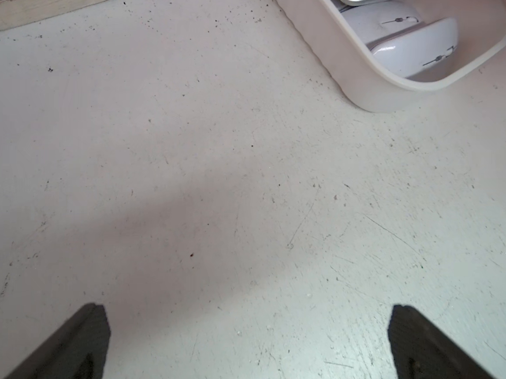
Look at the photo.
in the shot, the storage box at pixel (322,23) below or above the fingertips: Above
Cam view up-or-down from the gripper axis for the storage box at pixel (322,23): Up
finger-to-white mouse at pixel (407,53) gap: 0.247 metres
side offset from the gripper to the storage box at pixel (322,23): Right 0.056 metres
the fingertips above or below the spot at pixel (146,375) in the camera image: Above
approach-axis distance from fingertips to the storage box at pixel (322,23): 0.213 metres
